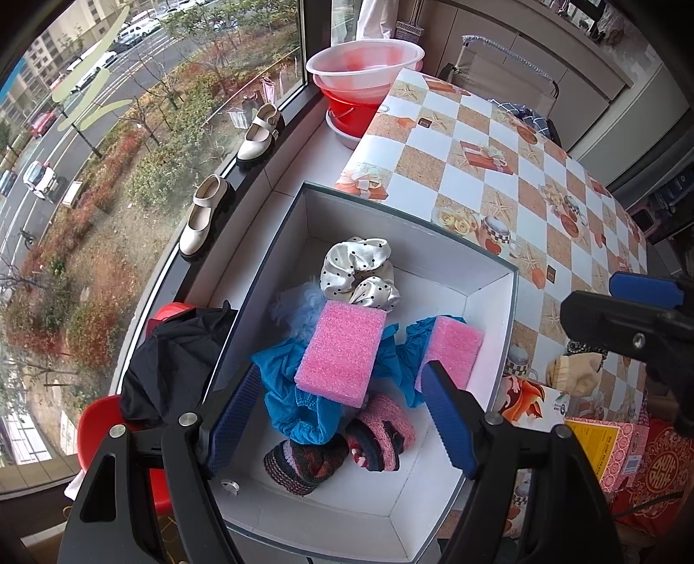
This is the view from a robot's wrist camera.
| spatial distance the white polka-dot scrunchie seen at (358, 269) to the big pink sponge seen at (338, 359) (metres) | 0.094 |
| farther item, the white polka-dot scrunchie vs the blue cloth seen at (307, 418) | white polka-dot scrunchie |
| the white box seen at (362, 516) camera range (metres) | 0.216 |
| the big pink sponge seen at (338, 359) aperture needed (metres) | 0.045 |
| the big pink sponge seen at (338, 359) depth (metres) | 0.169 |
